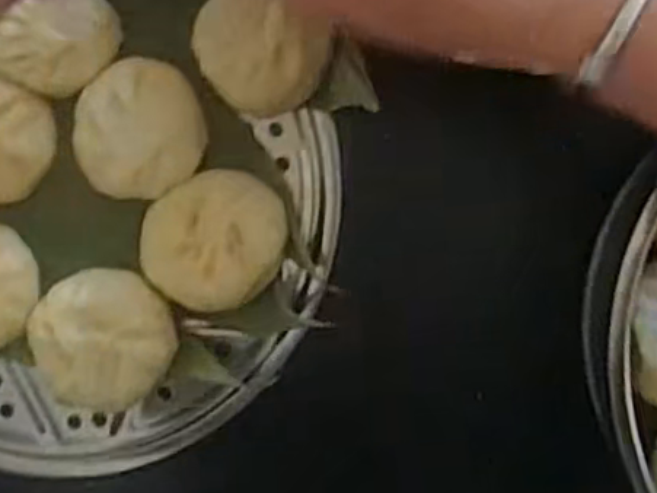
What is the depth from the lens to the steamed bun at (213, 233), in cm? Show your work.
Opposite edges: (139, 242), (288, 242)
True span across the view ~ 7.9 cm
Apparent span = 288 - 139 = 149 px
Focal length ~ 850 px
Distance from the camera = focal length * true span / apparent span = 850 * 7.9 / 149 = 45.1 cm
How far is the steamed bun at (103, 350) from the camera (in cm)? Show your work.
Opposite edges: (26, 340), (179, 340)
True span across the view ~ 8.1 cm
Apparent span = 179 - 26 = 153 px
Distance from the camera = focal length * true span / apparent span = 850 * 8.1 / 153 = 45.0 cm
